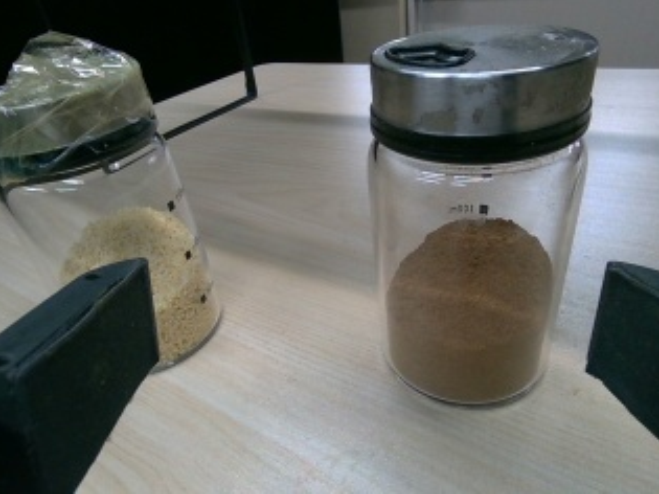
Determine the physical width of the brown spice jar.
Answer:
1.9 inches
